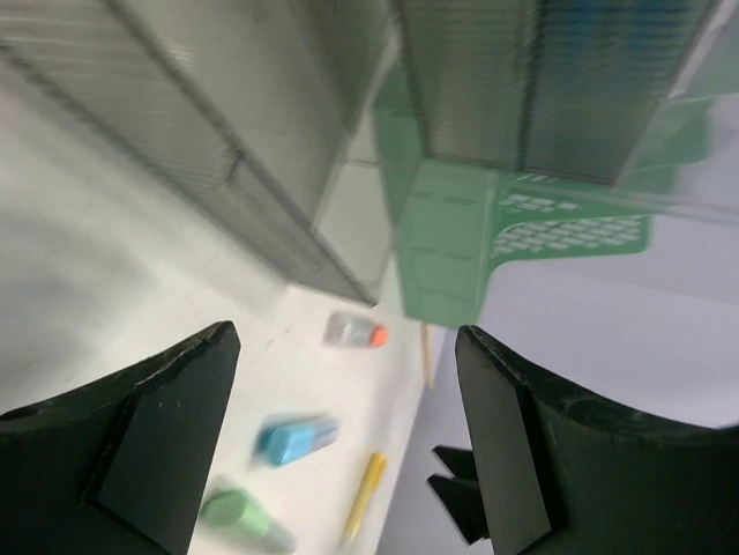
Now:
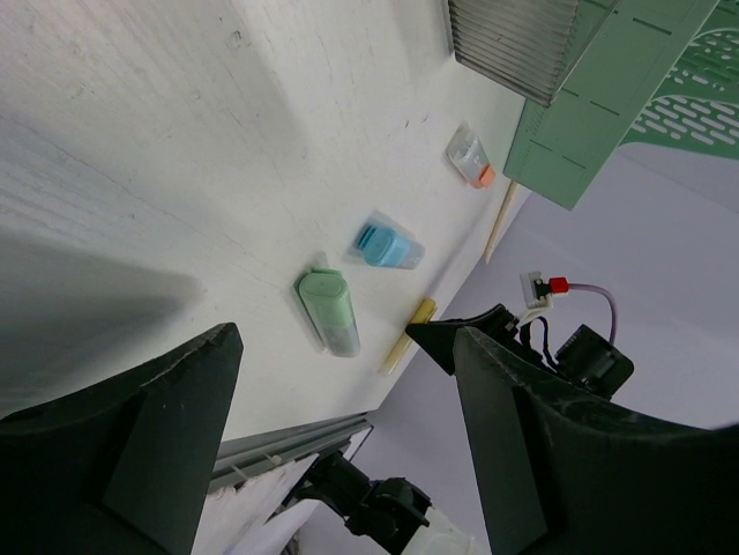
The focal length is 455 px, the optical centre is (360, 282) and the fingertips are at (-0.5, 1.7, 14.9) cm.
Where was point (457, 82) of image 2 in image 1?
[308, 294]
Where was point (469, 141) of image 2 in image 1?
[343, 323]
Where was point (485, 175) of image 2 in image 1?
[376, 337]
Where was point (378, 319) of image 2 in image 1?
[319, 496]
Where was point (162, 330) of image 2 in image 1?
out of view
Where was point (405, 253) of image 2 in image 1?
[311, 439]
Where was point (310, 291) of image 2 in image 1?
[214, 520]
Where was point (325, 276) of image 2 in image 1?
[226, 499]
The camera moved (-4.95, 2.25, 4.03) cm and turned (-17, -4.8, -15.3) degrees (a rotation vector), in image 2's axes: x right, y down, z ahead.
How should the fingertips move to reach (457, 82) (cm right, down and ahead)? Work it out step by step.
Same point in image 1: (308, 294)
Lens distortion: small
Corrected for the turn = (308, 294) rotated by (17, 4.8, 15.3) degrees = (362, 148)
Parallax in x = 362 − 457 = -95 px
Pixels from centre = 362 − 360 = 2 px
Depth = (focal length × move right − pixels from centre × move ahead) ÷ parallax = (455 × (-4.95) − 2 × 4.03) ÷ (-95) = (-2252.25 − 8.06) ÷ (-95) = -2260.31 ÷ (-95) = 23.8 cm
Right of the camera = (x − centre x) × depth ÷ focal length = (457 − 360) × 23.8 ÷ 455 = 5.1 cm
Down from the camera = (y − centre y) × depth ÷ focal length = (82 − 282) × 23.8 ÷ 455 = -10.5 cm
Offset = (right, down, depth) − fingertips = (5.1, -10.5, 23.8) − (-0.5, 1.7, 14.9) = (5.6, -12.2, 8.9) cm
Is that point where the fingertips would close? no
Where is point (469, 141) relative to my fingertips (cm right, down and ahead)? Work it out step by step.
Same point in image 1: (343, 323)
Lens distortion: small
Corrected for the turn = (343, 323) rotated by (17, 4.8, 15.3) degrees = (389, 187)
Parallax in x = 389 − 469 = -80 px
Pixels from centre = 389 − 360 = 29 px
Depth = (focal length × move right − pixels from centre × move ahead) ÷ parallax = (455 × (-4.95) − 29 × 4.03) ÷ (-80) = (-2252.25 − 116.87) ÷ (-80) = -2369.12 ÷ (-80) = 29.6 cm
Right of the camera = (x − centre x) × depth ÷ focal length = (469 − 360) × 29.6 ÷ 455 = 7.1 cm
Down from the camera = (y − centre y) × depth ÷ focal length = (141 − 282) × 29.6 ÷ 455 = -9.2 cm
Offset = (right, down, depth) − fingertips = (7.1, -9.2, 29.6) − (-0.5, 1.7, 14.9) = (7.6, -10.9, 14.7) cm
Is that point where the fingertips would close? no
